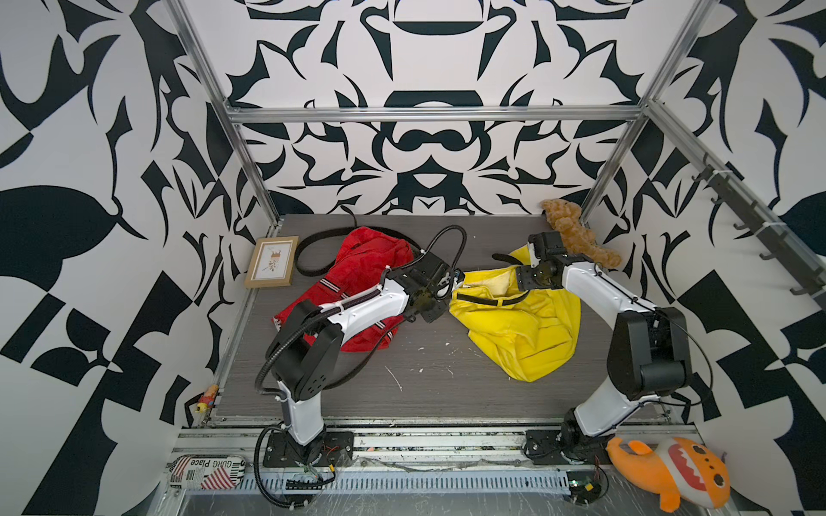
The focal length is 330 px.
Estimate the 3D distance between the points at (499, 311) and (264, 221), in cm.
91.7
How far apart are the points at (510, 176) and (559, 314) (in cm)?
50.3
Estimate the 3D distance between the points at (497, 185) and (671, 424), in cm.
84.2
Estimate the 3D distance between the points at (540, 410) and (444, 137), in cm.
81.3
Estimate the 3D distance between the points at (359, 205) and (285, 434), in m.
0.789
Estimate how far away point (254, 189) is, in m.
1.126
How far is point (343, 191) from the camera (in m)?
1.183
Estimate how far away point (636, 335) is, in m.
0.472
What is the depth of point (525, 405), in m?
0.820
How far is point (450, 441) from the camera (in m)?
0.771
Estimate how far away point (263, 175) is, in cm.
111.2
